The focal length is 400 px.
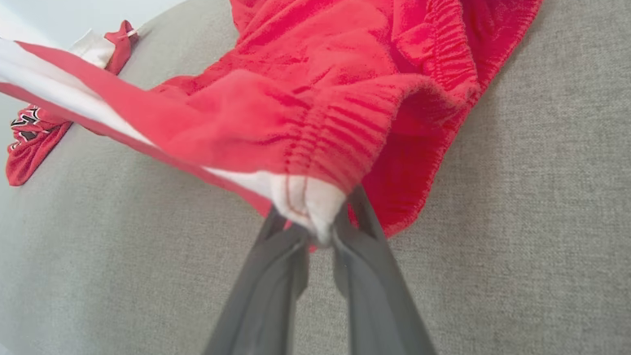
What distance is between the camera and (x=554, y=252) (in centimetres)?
13.7

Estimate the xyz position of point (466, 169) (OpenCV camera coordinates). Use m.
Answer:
(0.066, -0.003, 0.171)

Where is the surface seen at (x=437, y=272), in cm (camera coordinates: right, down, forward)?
(5.0, 3.8, 15.9)

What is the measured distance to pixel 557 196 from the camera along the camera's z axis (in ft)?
0.475

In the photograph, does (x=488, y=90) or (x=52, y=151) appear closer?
(x=488, y=90)

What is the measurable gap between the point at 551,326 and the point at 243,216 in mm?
167

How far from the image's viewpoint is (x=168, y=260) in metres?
0.268

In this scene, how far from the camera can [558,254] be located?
136 mm

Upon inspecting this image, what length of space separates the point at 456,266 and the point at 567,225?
0.043 metres

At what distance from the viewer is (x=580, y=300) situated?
0.418 feet

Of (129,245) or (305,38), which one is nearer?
(305,38)

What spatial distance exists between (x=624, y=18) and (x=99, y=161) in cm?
43.1

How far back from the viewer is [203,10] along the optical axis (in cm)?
48.0

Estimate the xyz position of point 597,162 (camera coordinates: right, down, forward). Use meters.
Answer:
(0.104, -0.006, 0.141)

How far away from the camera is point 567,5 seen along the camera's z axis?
0.589 feet

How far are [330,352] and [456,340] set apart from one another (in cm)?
5.6

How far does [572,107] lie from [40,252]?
18.28 inches

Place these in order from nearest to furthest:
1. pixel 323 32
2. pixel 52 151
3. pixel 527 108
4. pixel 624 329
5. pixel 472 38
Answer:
pixel 624 329, pixel 527 108, pixel 472 38, pixel 323 32, pixel 52 151

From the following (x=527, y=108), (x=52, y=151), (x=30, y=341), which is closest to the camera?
(x=527, y=108)

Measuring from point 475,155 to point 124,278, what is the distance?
25.1 cm

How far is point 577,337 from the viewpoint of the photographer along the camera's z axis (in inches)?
4.88

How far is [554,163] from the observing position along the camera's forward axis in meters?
0.151
